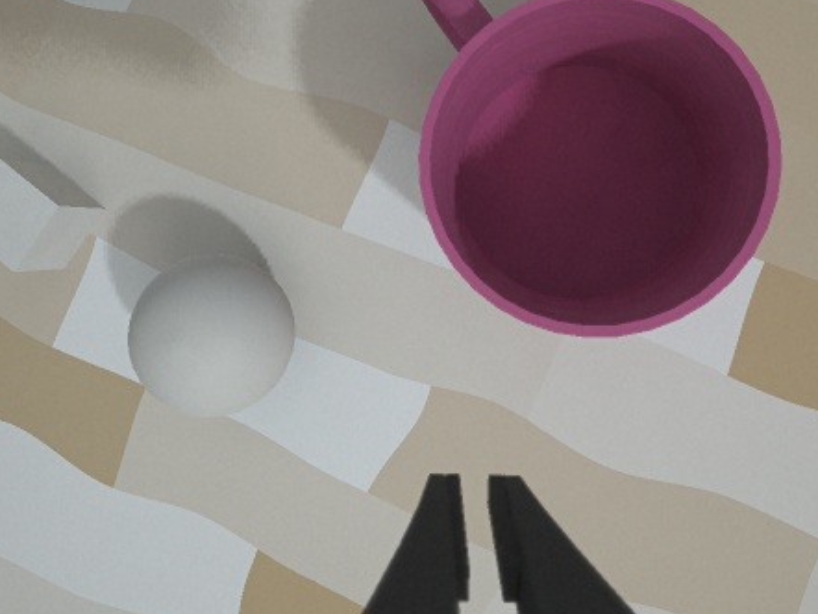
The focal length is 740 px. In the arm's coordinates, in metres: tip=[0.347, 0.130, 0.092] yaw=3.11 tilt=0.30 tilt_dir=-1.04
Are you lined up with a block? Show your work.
Block: pixel (30, 217)
Going straight down, the gripper lands at: (507, 340)
Gap right in the image ~ -0.173 m
Gap up in the image ~ 0.042 m
Image right, in the arm's axes = (cos(yaw), sin(yaw)) = (cos(3.11), sin(3.11)) = (-1.000, 0.032)
Image up, in the arm's axes = (-sin(yaw), cos(yaw)) = (-0.032, -1.000)
Move = gap right * image right + gap up * image up = -0.173 * (-1.000, 0.032) + 0.042 * (-0.032, -1.000) = (0.172, -0.048) m
Goal = tip + move = (0.347, 0.130) + (0.172, -0.048) = (0.519, 0.082) m
Distance to move = sqrt(0.172**2 + (-0.048)**2) = 0.179 m
Lined up (within 0.02 m)? 0.179 >= 0.02, so no
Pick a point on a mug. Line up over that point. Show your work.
Mug: pixel (594, 156)
Going straight down, the gripper lands at: (507, 340)
Gap right in the image ~ 0.031 m
Gap up in the image ~ 0.067 m
Image right, in the arm's axes = (cos(yaw), sin(yaw)) = (cos(3.11), sin(3.11)) = (-1.000, 0.032)
Image up, in the arm's axes = (-sin(yaw), cos(yaw)) = (-0.032, -1.000)
Move = gap right * image right + gap up * image up = 0.031 * (-1.000, 0.032) + 0.067 * (-0.032, -1.000) = (-0.033, -0.066) m
Goal = tip + move = (0.347, 0.130) + (-0.033, -0.066) = (0.314, 0.064) m
Distance to move = sqrt((-0.033)**2 + (-0.066)**2) = 0.074 m
Already lined up (within 0.02 m)? 0.074 >= 0.02, so no
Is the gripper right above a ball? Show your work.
Ball: pixel (211, 335)
Going straight down, the gripper lands at: (507, 340)
Gap right in the image ~ -0.090 m
Gap up in the image ~ 0.005 m
Image right, in the arm's axes = (cos(yaw), sin(yaw)) = (cos(3.11), sin(3.11)) = (-1.000, 0.032)
Image up, in the arm's axes = (-sin(yaw), cos(yaw)) = (-0.032, -1.000)
Move = gap right * image right + gap up * image up = -0.090 * (-1.000, 0.032) + 0.005 * (-0.032, -1.000) = (0.090, -0.008) m
Goal = tip + move = (0.347, 0.130) + (0.090, -0.008) = (0.437, 0.122) m
Distance to move = sqrt(0.090**2 + (-0.008)**2) = 0.090 m
Lined up (within 0.02 m)? 0.090 >= 0.02, so no
